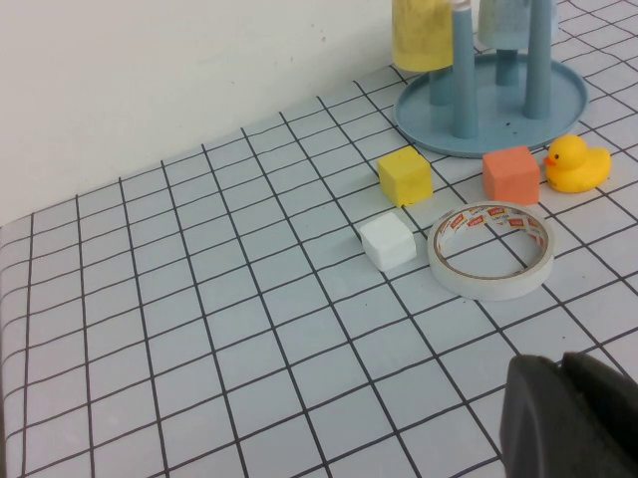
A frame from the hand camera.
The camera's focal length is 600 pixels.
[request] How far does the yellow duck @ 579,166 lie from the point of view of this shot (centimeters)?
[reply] It's 49.7 centimeters away.
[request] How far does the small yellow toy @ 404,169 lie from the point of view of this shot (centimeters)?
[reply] It's 52.4 centimeters away.
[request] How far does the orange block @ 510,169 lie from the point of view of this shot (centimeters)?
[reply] It's 49.3 centimeters away.
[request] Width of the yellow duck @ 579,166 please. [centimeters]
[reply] 4.9 centimeters
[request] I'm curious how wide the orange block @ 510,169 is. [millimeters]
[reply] My estimate is 44 millimeters.
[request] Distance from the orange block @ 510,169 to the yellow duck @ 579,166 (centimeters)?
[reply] Looks like 5.7 centimeters.
